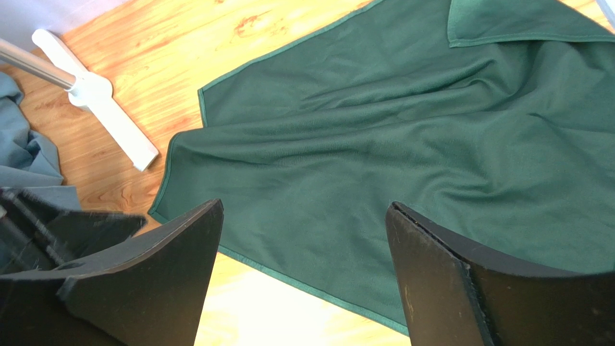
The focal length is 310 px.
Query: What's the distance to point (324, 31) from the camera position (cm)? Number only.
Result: 39
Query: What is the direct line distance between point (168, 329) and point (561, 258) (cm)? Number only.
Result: 32
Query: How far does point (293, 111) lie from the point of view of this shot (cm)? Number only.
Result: 38
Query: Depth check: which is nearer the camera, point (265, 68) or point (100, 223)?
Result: point (100, 223)
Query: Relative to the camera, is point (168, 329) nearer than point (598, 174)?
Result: Yes.
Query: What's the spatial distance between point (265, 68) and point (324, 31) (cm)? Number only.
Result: 9
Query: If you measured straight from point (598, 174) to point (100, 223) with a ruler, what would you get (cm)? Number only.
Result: 46
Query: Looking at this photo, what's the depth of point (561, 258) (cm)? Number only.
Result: 27
